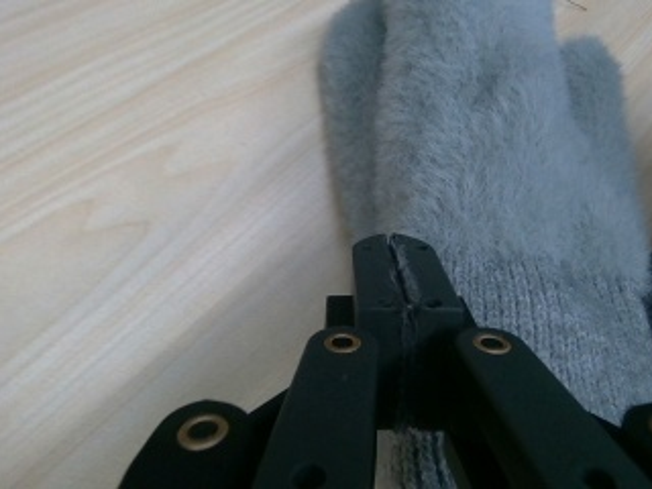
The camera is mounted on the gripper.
Input: For the point at x=471, y=386 and the point at x=174, y=45, whose distance to the camera is larger?
Output: The point at x=174, y=45
Input: Now find how far the point at x=106, y=113 is from the point at x=121, y=100.
Output: 0.3 inches
Input: Which one is less deep in the scene, the point at x=650, y=113 or the point at x=47, y=182?
Output: The point at x=47, y=182
Input: If you measured straight from the point at x=294, y=47 to the point at x=471, y=386 with a ruler, what would you get?
Output: 7.9 inches
